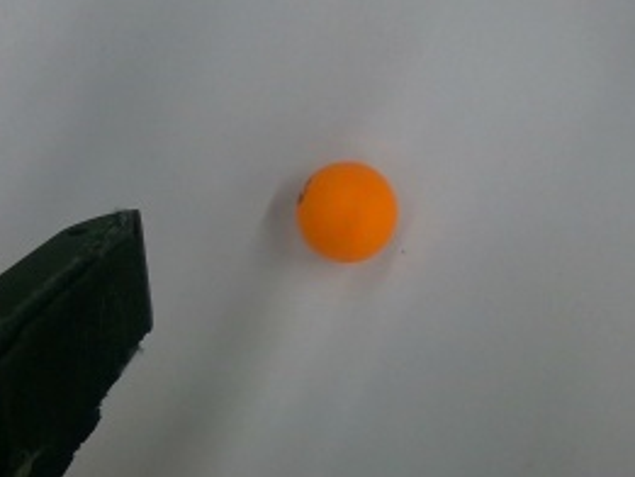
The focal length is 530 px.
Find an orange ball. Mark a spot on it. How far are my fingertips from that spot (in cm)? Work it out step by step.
Where the fingertips would meet: pixel (402, 230), depth ≈ 11.4 cm
Orange ball: pixel (346, 212), depth ≈ 19.9 cm
Forward = object depth − fingertip depth = 19.9 − 11.4 = 8.5 cm
Right of the fingertips ≈ -1.4 cm
Down from the fingertips ≈ -0.1 cm
Straight-line distance = √(forward² + right² + down²) = √(8.5² + (-1.4)² + (-0.1)²) = 8.6 cm
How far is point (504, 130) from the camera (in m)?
0.25
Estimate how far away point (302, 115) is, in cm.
24.6
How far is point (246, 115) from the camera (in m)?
0.24
